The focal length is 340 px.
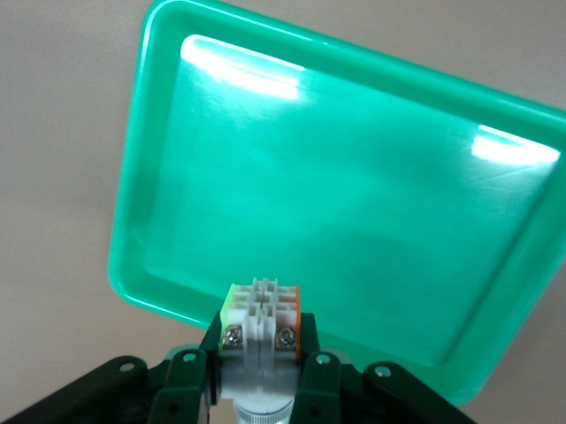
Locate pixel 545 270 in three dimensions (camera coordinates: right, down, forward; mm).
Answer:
(194, 41, 253)

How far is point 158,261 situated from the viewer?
0.31 m

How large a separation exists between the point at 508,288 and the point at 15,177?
433 millimetres

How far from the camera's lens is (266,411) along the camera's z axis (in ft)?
0.46

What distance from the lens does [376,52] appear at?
22.0cm

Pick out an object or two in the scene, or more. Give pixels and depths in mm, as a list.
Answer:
- tray [355,203]: 277 mm

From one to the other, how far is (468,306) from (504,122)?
0.15 meters

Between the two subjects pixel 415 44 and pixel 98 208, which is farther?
pixel 98 208

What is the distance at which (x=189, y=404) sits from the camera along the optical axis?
0.09m

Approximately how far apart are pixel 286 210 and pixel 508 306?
193 mm

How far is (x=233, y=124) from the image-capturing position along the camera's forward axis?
0.27 meters

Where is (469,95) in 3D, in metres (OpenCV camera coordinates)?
(0.121, -0.079, 0.224)

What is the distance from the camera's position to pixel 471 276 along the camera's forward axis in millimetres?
286

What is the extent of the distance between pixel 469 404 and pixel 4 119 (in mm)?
492

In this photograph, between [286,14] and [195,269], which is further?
[195,269]

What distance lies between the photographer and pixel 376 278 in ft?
0.97

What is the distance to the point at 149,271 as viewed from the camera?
318 millimetres

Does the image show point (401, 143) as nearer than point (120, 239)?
Yes
